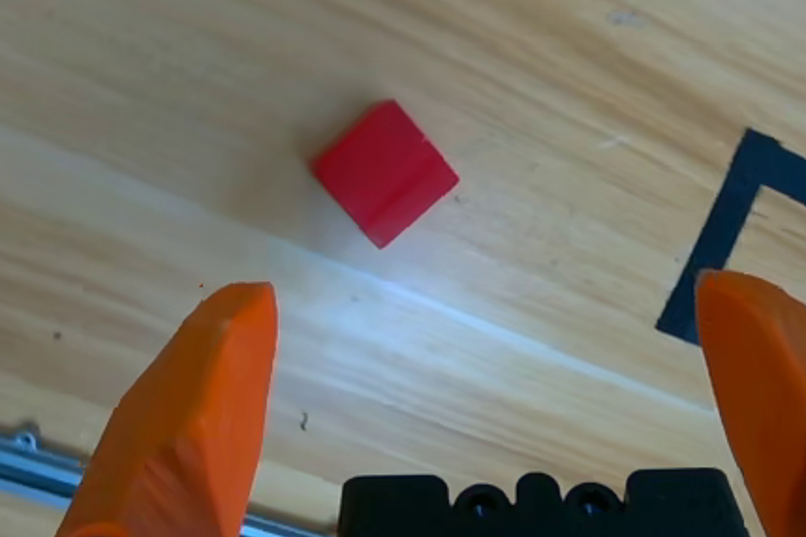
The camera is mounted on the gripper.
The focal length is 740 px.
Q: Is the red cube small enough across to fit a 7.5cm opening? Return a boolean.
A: true
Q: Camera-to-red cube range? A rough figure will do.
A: 28cm
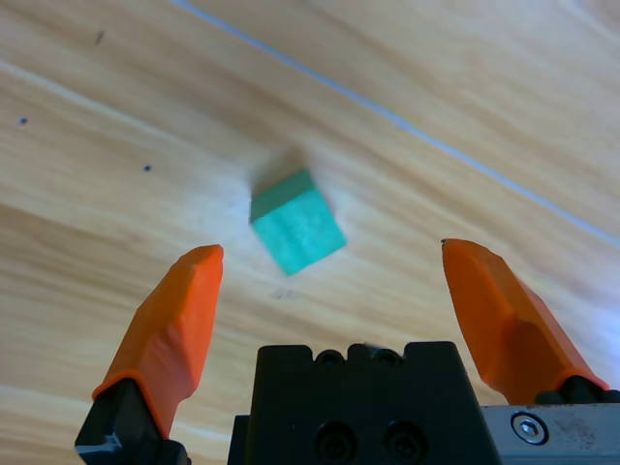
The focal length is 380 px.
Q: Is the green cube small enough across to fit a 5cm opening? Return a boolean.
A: true
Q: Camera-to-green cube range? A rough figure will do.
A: 20cm
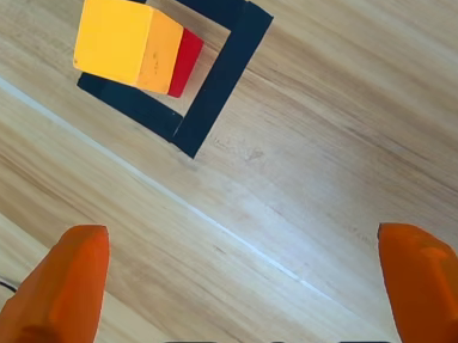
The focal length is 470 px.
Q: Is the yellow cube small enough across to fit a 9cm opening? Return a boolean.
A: true
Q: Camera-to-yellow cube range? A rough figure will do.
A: 23cm
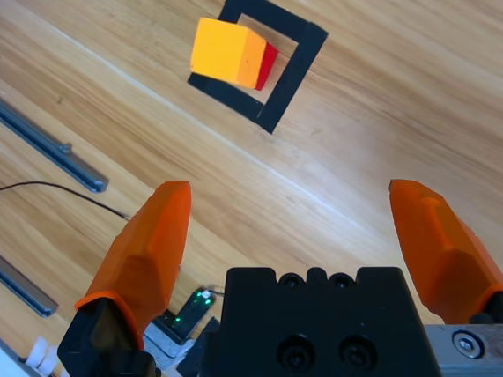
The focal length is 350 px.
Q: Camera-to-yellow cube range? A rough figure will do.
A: 24cm
